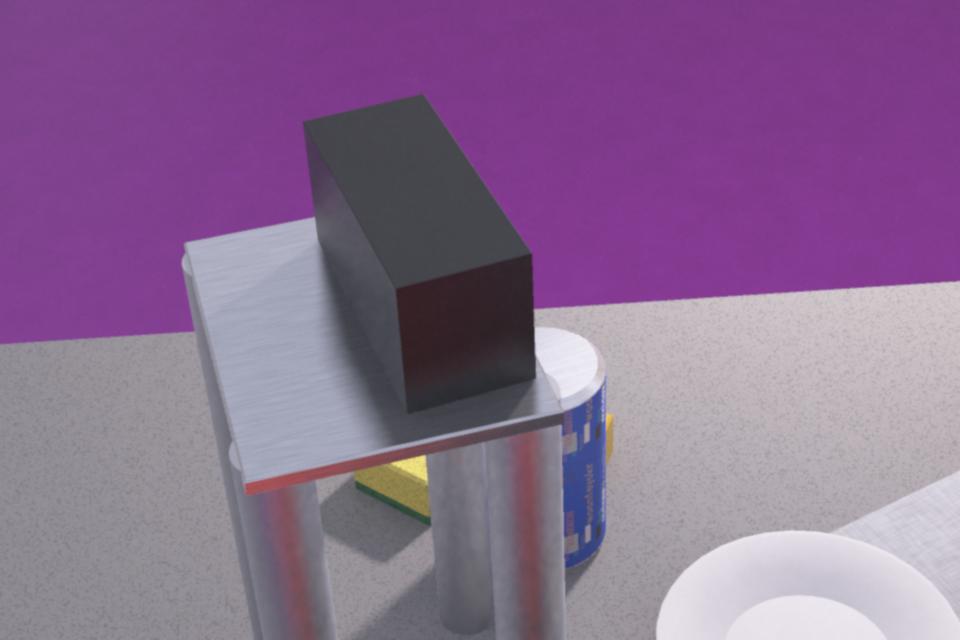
The direct distance between the spot at pixel (86, 278) and the block at (422, 252) works out to 198cm.
The straight-line distance between the spot at pixel (467, 302) and the spot at pixel (325, 494) is 38cm.
The straight-line distance between the spot at pixel (155, 503) and the spot at pixel (321, 369) is 35cm.
Of the block at (422, 252) and the spot at pixel (86, 278), the lower depth value goes to the block at (422, 252).
The distance from the camera to the spot at pixel (618, 221) is 258cm.
Seen from the camera, the spot at pixel (930, 76) lies at a depth of 286cm.
From where the picture was taken, the spot at pixel (467, 302) is about 62cm away.
Seen from the camera, the spot at pixel (321, 369) lies at a depth of 66cm.
